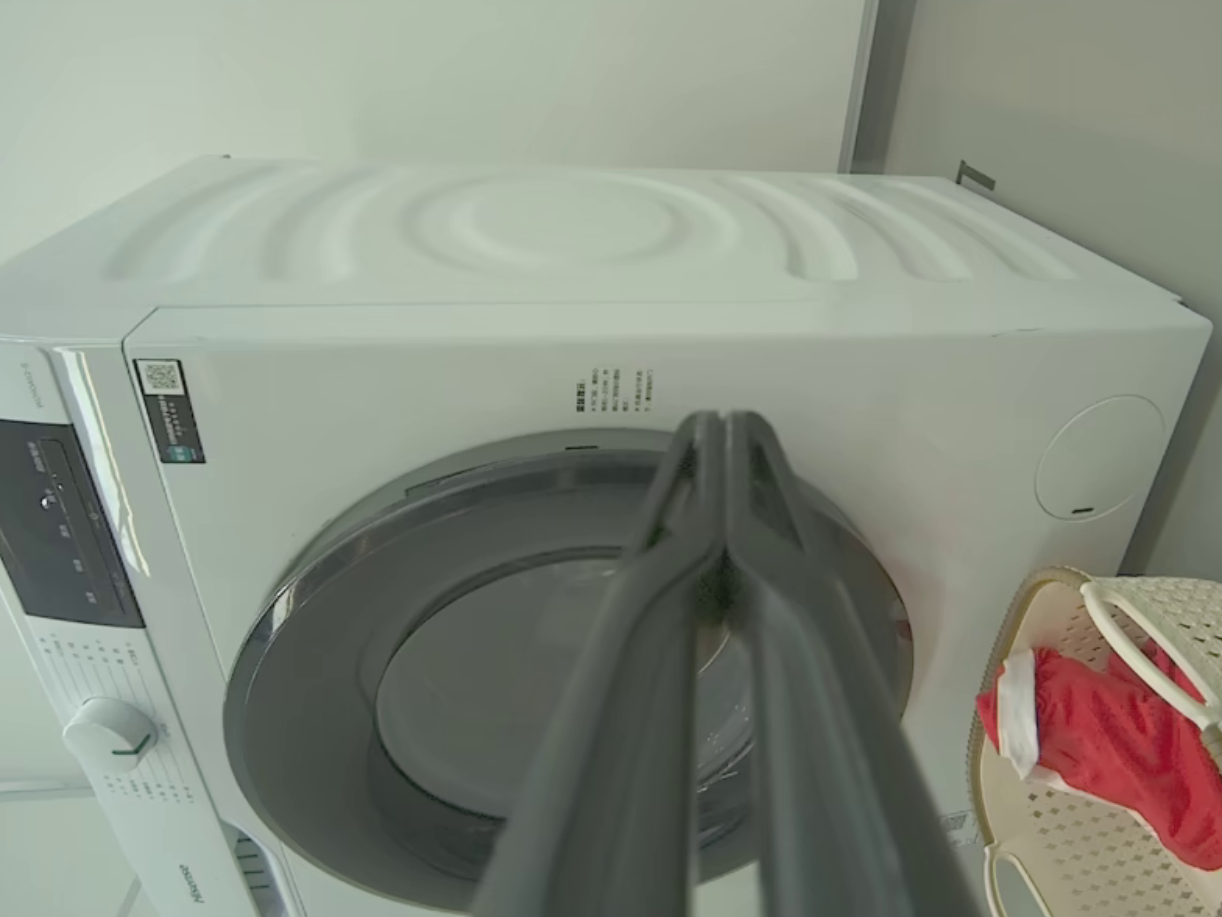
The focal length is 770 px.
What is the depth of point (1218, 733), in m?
0.39
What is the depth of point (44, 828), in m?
1.28
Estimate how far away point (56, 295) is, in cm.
43.9
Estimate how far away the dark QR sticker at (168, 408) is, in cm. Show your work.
True span ~ 6.2 cm
Edges: (155, 359), (183, 463)
Apparent span = sqrt((183 - 155)**2 + (463 - 359)**2) = 108 px
Distance from the camera = focal length * true span / apparent span = 770 * 6.2 / 108 = 44.2 cm
